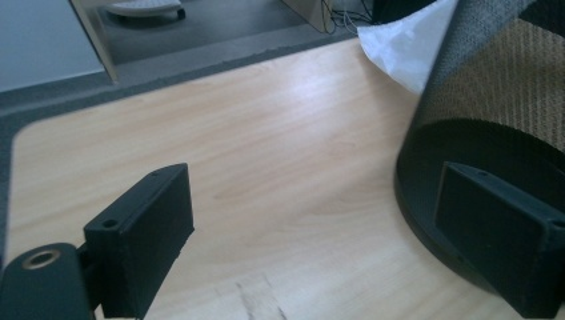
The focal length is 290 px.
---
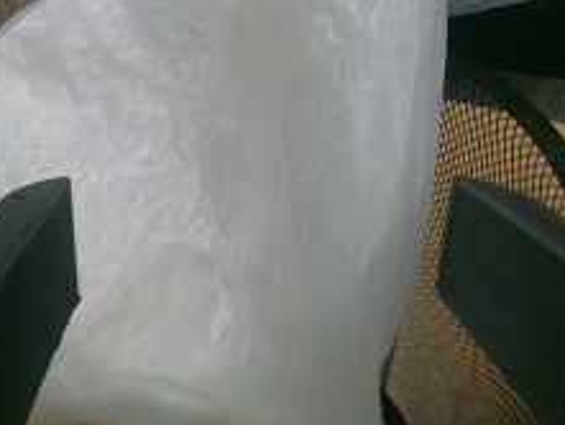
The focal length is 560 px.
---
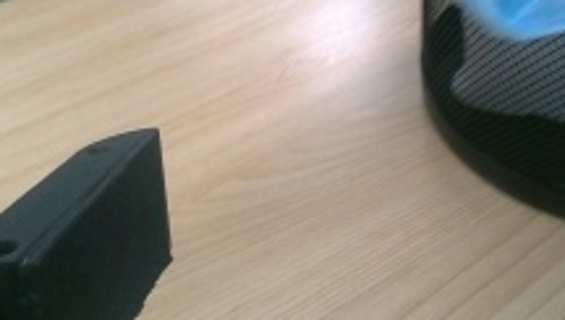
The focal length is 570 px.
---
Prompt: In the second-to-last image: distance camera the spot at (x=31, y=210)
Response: ~0.085 m.

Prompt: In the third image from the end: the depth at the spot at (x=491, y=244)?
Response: ~0.076 m.

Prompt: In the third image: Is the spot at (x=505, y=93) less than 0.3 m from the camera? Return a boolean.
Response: True

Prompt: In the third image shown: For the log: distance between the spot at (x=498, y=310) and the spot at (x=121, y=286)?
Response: ~0.179 m.

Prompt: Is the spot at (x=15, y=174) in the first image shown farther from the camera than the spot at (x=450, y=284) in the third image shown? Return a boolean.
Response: True

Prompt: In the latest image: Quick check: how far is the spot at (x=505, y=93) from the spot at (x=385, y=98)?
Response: ~0.080 m.

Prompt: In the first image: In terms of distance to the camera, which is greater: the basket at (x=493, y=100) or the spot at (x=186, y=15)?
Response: The spot at (x=186, y=15).

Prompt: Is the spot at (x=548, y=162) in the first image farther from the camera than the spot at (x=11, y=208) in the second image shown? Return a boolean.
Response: True

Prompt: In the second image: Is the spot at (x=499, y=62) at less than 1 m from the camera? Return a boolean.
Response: False

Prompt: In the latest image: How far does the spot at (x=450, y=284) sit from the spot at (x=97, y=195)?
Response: ~0.184 m.

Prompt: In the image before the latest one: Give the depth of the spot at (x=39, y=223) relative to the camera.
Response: ~0.083 m.

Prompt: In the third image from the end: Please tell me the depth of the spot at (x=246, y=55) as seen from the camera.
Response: ~1.488 m.

